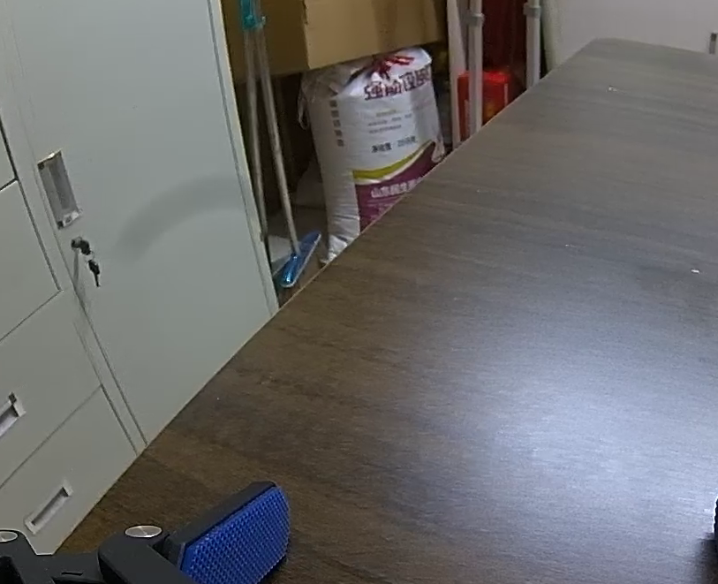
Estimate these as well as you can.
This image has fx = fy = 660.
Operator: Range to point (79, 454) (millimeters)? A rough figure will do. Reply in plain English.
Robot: Looks like 985 millimeters.
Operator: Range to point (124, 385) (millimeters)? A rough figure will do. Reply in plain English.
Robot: Looks like 1061 millimeters.
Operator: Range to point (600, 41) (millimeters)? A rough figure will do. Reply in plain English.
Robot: Looks like 529 millimeters.
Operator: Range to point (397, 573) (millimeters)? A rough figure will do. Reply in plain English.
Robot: Looks like 148 millimeters.
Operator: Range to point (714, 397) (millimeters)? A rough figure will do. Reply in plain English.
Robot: Looks like 176 millimeters.
